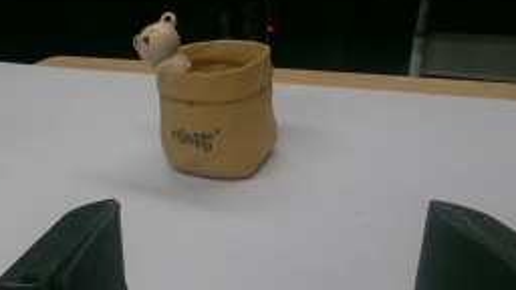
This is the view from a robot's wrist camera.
(1) open gripper how much for the tan sack-shaped pot?
A. 2.3cm
B. 7.3cm
C. 3.4cm
D. 5.0cm
Solution: B. 7.3cm
(2) At what distance from the camera does the tan sack-shaped pot appear?
A. 5.8cm
B. 2.6cm
C. 27.7cm
D. 12.7cm
Solution: C. 27.7cm
